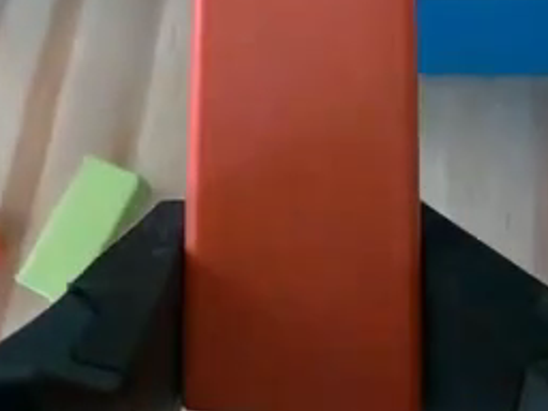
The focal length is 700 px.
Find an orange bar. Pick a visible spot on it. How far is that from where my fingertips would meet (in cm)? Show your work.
Where the fingertips would meet: pixel (289, 239), depth ~ 11.0 cm
Orange bar: pixel (305, 163), depth ~ 8.8 cm
Ahead = object depth - fingertip depth = 8.8 - 11.0 = -2.2 cm
Right of the fingertips ~ 0.0 cm
Down from the fingertips ~ -1.3 cm
Straight-line distance = sqrt(ahead**2 + right**2 + down**2) = sqrt((-2.2)**2 + 0.0**2 + (-1.3)**2) = 2.6 cm
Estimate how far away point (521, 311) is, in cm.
7.0
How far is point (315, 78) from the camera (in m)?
0.09
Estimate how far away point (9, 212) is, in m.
0.31
